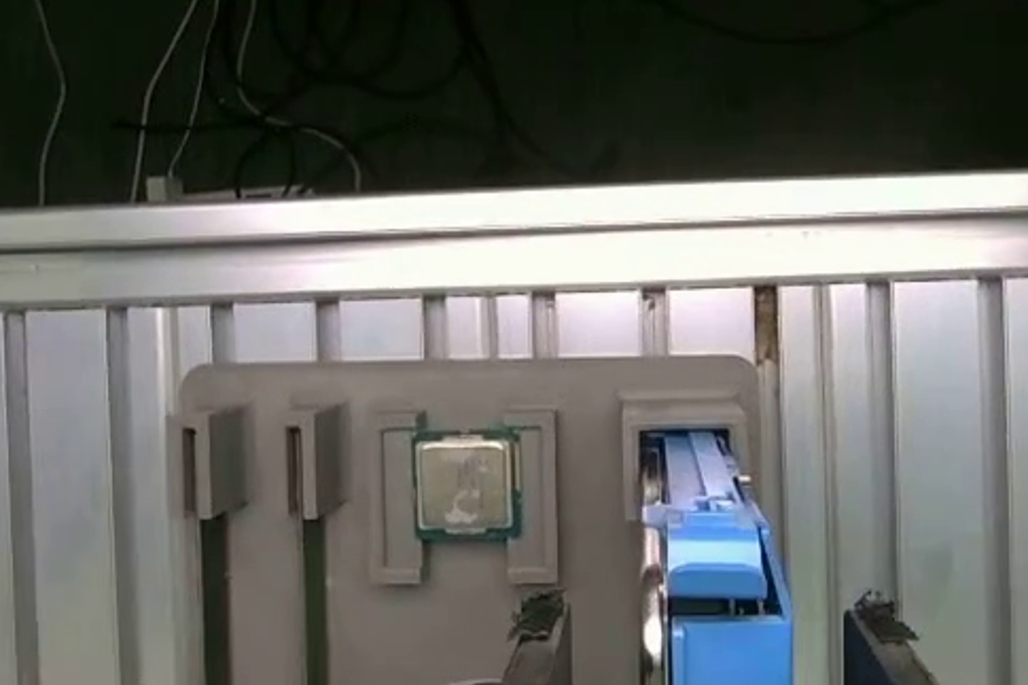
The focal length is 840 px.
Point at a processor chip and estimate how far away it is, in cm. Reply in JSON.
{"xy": [465, 471], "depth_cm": 28.2}
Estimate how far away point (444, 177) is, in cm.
114.1
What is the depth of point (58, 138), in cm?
117.4
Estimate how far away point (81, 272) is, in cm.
30.8
